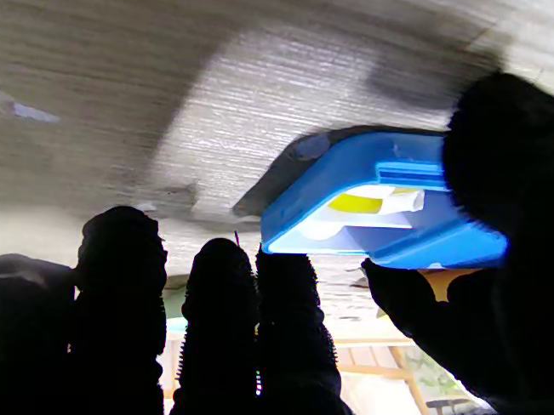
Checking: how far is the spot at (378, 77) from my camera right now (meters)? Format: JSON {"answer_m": 0.090}
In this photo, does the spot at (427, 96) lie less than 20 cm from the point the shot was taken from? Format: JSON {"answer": true}
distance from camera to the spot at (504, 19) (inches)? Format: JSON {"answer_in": 3.1}
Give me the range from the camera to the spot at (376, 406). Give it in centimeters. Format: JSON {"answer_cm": 69.8}
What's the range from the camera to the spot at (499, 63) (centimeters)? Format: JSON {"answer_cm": 9.0}
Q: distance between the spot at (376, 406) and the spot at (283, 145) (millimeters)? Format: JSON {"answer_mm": 670}
